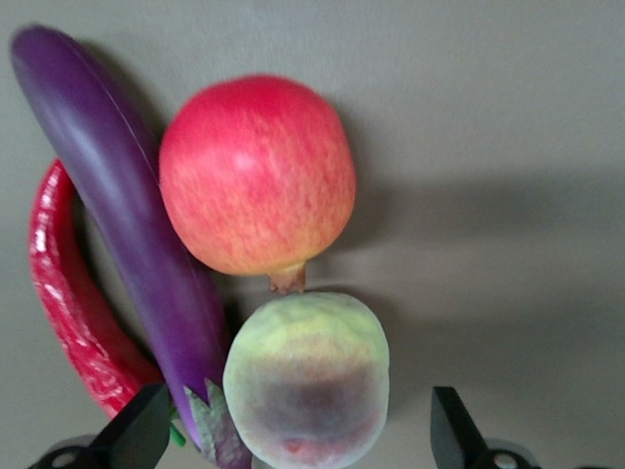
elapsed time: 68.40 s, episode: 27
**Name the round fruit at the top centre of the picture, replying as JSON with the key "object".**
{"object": "pomegranate"}

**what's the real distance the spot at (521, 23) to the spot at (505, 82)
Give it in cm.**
2.5 centimetres

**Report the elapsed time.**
68.40 s

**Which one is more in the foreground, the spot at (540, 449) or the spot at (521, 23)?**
the spot at (521, 23)

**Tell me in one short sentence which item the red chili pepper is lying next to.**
The red chili pepper is lying next to the purple eggplant.

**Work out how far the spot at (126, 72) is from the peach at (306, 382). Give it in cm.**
17.0 centimetres

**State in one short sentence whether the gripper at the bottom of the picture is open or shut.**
The gripper is open.

